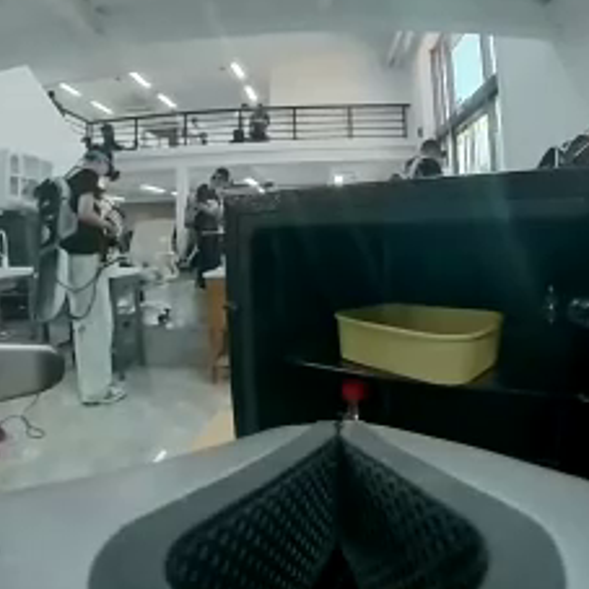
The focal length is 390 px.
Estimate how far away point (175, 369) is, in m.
2.85
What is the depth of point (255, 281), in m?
0.38
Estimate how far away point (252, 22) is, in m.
2.90
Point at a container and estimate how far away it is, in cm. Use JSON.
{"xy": [426, 343], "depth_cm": 34.1}
